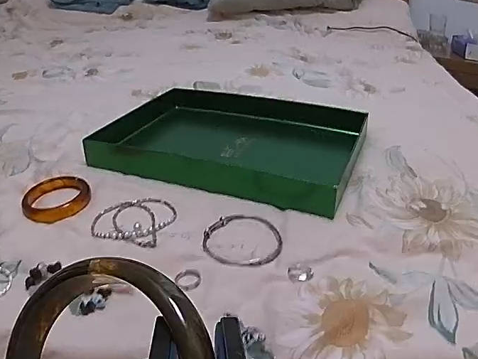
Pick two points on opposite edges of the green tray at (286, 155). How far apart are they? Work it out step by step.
Real size: about 30.9 cm
Edge pixels: (113, 120), (353, 166)
Size in pixels = sqrt((353 - 113)^2 + (166 - 120)^2) = 244 px
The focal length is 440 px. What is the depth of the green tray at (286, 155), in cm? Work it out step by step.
Distance from the camera = focal length * real size / size in pixels = 440 * 30.9 / 244 = 55.7 cm
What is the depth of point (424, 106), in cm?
65.5
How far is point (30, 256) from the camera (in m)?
0.37
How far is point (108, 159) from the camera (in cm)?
50.0
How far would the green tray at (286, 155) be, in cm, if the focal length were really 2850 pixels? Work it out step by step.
Distance from the camera = focal length * real size / size in pixels = 2850 * 30.9 / 244 = 360.9 cm
